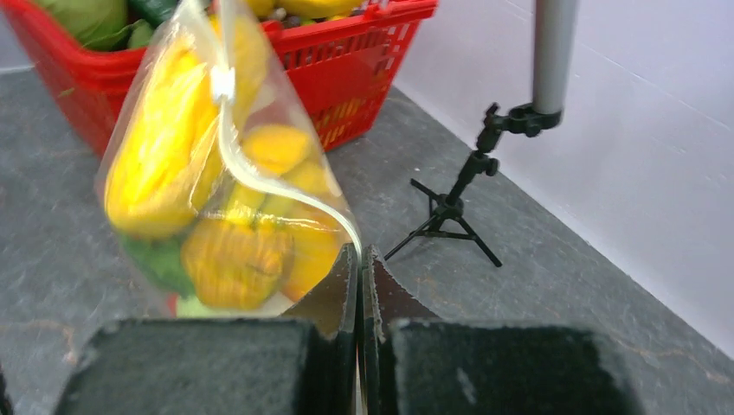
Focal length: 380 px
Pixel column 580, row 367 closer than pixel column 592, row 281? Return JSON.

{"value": true}

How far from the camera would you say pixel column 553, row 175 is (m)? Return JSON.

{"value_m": 0.65}

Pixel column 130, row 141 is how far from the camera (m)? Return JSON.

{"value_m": 0.16}

